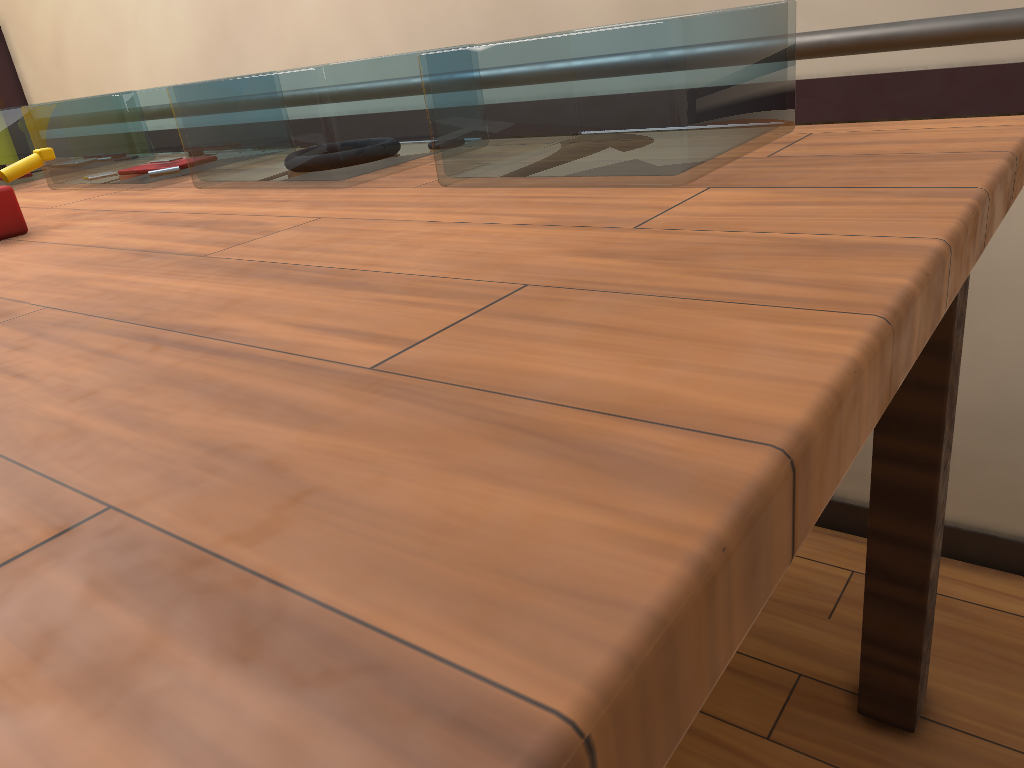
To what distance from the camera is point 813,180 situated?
24.69 inches

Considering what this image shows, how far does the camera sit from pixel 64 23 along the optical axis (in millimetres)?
2245

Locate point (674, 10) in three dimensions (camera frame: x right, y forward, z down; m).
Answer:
(0.251, 1.232, -0.577)

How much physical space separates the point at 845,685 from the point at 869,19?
0.911 m

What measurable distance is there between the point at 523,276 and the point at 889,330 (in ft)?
0.698

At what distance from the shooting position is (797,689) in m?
1.105

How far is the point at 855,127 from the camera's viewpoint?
2.735 feet

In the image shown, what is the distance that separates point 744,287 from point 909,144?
1.347 ft

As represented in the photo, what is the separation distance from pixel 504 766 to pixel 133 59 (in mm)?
2391

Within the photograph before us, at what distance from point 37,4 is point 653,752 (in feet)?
9.107

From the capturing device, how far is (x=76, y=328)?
1.675 ft

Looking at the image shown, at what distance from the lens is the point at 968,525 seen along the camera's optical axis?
1.280 m

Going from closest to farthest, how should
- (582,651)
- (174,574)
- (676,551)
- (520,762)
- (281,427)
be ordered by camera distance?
(520,762) < (582,651) < (676,551) < (174,574) < (281,427)

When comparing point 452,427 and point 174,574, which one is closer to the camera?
point 174,574

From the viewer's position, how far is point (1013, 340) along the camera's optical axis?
1.135 metres

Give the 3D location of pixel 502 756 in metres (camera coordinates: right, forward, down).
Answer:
(-0.002, 0.165, 0.077)

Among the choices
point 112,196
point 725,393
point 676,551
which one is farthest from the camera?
point 112,196

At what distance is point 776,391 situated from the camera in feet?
0.988

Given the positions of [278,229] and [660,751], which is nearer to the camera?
[660,751]

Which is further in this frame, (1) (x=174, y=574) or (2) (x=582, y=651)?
(1) (x=174, y=574)

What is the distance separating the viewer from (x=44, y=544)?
0.268 meters

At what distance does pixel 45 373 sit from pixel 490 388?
26.3 cm

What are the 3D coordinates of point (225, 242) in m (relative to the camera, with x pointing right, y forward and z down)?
(-0.254, 0.707, -0.125)
